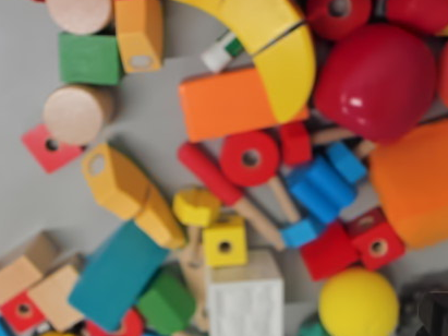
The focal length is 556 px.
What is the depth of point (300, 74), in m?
0.367
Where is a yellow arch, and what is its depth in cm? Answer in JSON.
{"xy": [264, 33], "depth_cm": 36.4}
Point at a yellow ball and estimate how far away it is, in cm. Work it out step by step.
Location: (359, 308)
Opposite edges: (318, 307), (399, 307)
Span in pixels = 399 - 318 = 81 px
Real span ≈ 6.1 cm
Depth = focal length · real span / span in pixels = 556 · 6.1 / 81 = 41.9 cm
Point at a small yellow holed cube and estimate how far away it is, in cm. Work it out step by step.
Location: (226, 244)
Opposite edges: (221, 218), (227, 265)
Span in pixels = √((227 - 221)² + (265 - 218)²) = 47 px
Real span ≈ 3.7 cm
Depth = focal length · real span / span in pixels = 556 · 3.7 / 47 = 43.8 cm
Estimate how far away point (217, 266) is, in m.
0.440
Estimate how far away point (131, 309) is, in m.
0.463
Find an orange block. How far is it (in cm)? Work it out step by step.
Location: (226, 104)
Opposite edges: (221, 74), (234, 133)
Span in pixels = √((234 - 221)² + (133 - 74)²) = 60 px
Real span ≈ 4.5 cm
Depth = focal length · real span / span in pixels = 556 · 4.5 / 60 = 41.7 cm
